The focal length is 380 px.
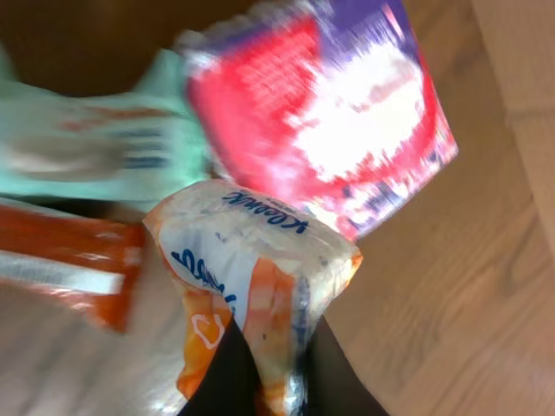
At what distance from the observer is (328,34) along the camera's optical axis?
0.565 feet

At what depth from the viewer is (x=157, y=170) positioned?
0.161m

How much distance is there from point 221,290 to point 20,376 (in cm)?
15.3

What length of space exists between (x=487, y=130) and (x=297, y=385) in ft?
1.100

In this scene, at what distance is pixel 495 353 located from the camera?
37.2 cm

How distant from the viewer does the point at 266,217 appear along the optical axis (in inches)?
3.68

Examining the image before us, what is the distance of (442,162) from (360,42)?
9.0cm

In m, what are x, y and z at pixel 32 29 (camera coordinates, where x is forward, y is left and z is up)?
(0.162, 0.109, 0.079)

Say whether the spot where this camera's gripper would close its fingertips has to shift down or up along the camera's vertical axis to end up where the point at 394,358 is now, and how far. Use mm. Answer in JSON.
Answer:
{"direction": "down", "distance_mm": 86}

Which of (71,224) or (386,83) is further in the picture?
(386,83)

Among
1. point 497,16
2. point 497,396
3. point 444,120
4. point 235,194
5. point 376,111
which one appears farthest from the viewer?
point 497,396

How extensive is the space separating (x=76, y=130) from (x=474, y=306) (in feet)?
1.154

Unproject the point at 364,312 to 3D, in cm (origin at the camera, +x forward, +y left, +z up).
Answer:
(27.9, -6.4, -7.7)

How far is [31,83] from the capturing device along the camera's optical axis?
0.164 meters

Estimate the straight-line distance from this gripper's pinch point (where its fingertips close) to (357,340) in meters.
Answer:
0.203

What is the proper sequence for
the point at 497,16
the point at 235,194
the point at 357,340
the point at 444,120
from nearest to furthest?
the point at 235,194 → the point at 444,120 → the point at 357,340 → the point at 497,16

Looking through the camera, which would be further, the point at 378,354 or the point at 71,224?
the point at 378,354

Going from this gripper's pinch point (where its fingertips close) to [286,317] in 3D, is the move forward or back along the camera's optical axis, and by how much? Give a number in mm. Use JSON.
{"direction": "back", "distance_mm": 21}

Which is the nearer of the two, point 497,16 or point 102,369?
point 102,369

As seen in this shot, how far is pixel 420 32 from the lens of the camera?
283 mm

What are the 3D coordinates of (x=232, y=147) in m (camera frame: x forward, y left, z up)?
(0.163, 0.019, 0.026)

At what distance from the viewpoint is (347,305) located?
27.0 centimetres

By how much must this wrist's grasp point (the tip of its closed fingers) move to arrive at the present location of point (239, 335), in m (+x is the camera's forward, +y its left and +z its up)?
(-0.017, 0.005, 0.008)

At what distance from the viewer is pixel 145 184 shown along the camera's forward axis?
15.9 centimetres

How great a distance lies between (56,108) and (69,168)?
0.023 metres

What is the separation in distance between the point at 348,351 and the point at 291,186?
0.161 m

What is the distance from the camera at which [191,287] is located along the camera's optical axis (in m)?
0.100
